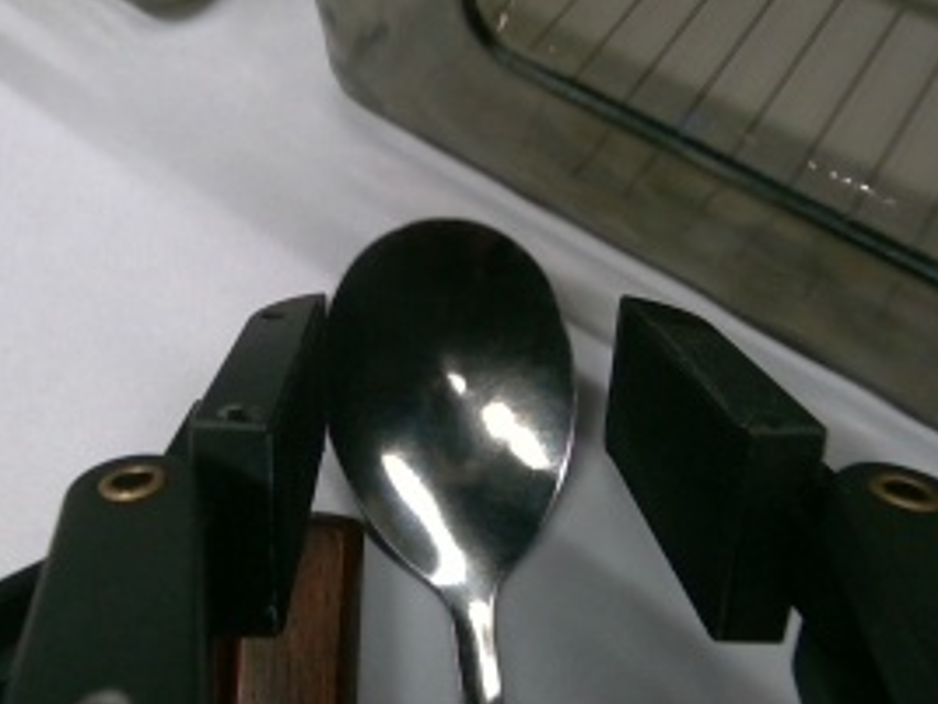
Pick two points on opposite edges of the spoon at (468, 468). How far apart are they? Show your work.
Actual span ~ 2.5 cm
Edge pixels: (349, 473), (566, 465)
Span in pixels = sqrt((566 - 349)**2 + (473 - 465)**2) = 217 px
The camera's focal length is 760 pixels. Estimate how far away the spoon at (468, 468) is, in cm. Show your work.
Depth = focal length * actual span / span in pixels = 760 * 2.5 / 217 = 8.8 cm
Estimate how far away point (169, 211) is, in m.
0.139
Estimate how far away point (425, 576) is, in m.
0.091
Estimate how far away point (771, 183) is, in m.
0.091
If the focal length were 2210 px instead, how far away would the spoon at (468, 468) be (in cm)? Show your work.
Depth = focal length * actual span / span in pixels = 2210 * 2.5 / 217 = 25.5 cm
